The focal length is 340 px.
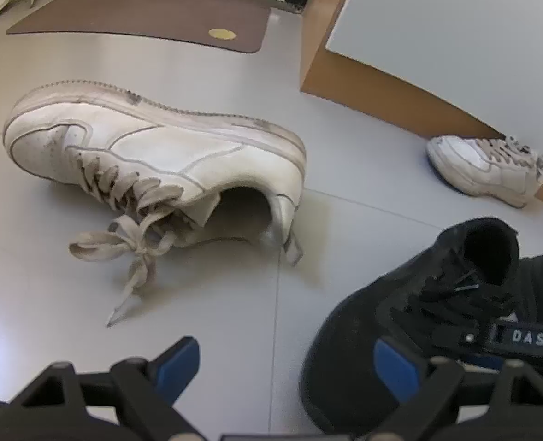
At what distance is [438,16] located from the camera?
0.382 meters

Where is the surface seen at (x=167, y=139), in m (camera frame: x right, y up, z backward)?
(-0.079, 0.062, -0.248)

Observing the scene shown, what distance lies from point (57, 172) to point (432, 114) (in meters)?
0.550

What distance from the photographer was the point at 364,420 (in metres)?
0.203

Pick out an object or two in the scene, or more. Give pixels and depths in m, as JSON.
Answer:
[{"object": "tipped white sneaker", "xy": [160, 153], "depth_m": 0.239}]

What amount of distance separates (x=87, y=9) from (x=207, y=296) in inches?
29.49

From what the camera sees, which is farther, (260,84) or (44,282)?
(260,84)

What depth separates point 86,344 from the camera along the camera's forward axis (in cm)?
22.8

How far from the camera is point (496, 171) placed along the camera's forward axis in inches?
18.70

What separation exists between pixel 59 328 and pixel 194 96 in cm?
35.1

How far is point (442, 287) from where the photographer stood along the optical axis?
9.06 inches

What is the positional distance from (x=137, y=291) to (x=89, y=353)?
0.068 metres

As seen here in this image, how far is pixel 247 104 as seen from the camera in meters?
0.474

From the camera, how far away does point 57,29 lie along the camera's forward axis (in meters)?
0.522

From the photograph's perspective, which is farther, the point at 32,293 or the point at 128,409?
the point at 32,293

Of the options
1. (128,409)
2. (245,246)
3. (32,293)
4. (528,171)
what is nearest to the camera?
(128,409)

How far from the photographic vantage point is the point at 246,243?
327 mm

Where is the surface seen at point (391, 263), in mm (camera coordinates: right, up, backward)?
(133, -47, -361)
